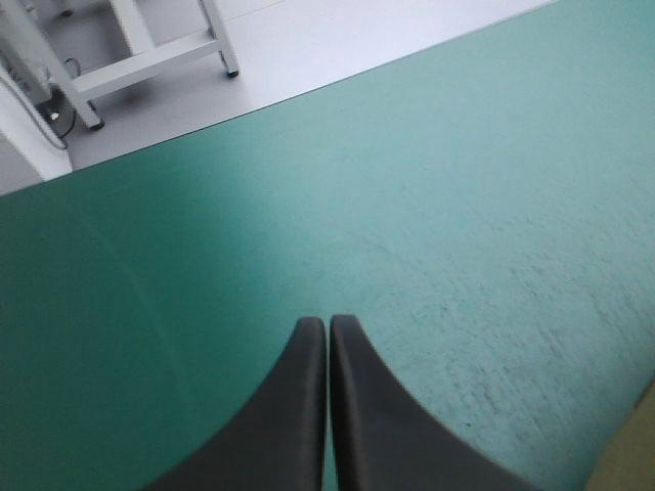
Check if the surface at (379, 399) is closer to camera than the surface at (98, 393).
yes
